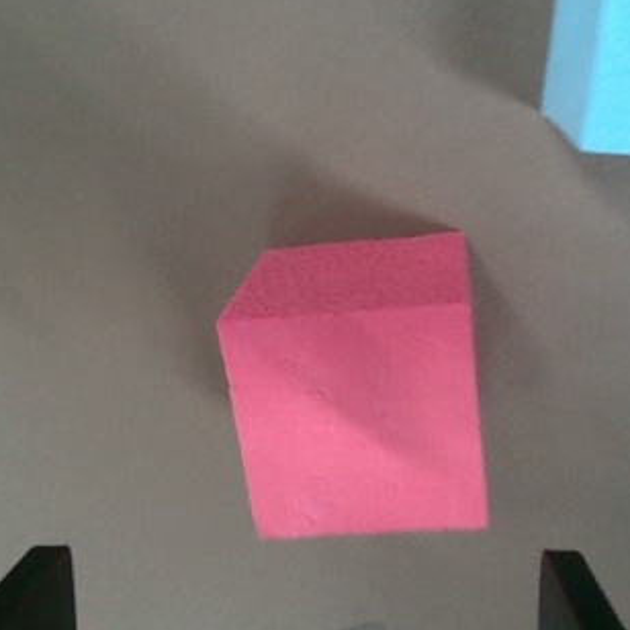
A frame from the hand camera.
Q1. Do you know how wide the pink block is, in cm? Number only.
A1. 5.9

